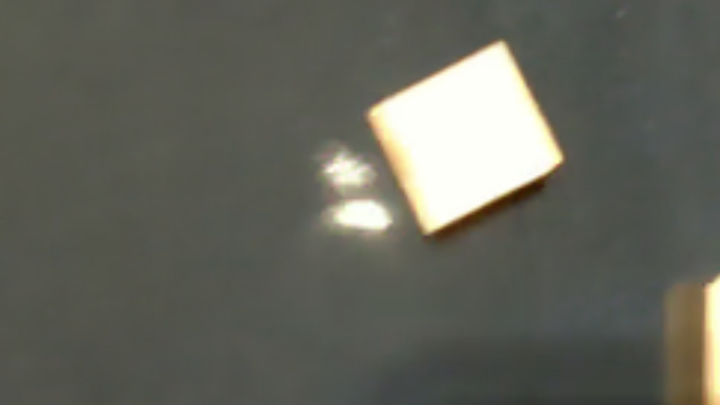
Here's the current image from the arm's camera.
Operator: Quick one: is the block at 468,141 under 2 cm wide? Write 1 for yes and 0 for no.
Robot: 0
